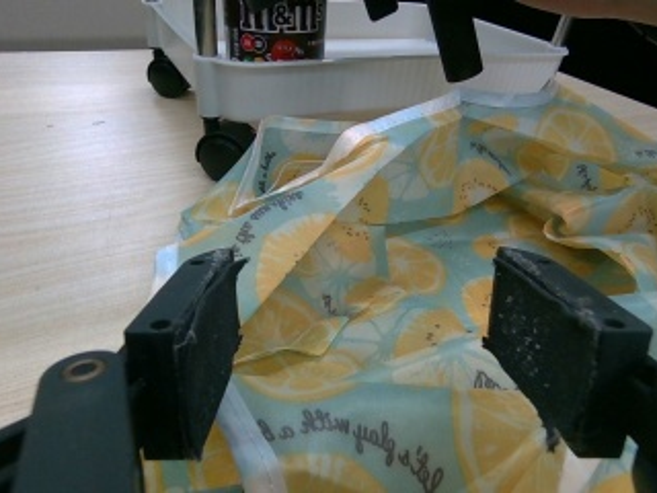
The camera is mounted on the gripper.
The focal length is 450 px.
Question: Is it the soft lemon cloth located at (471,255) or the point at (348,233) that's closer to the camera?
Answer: The point at (348,233).

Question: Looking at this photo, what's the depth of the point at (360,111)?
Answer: Approx. 30.5 cm.

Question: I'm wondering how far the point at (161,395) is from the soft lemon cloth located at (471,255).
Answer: Approx. 21.5 cm.

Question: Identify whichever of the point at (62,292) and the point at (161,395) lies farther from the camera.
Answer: The point at (62,292).

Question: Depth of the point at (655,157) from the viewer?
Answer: Approx. 25.4 cm.

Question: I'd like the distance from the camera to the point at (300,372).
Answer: Approx. 16.0 cm.

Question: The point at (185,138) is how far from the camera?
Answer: Approx. 34.1 cm.

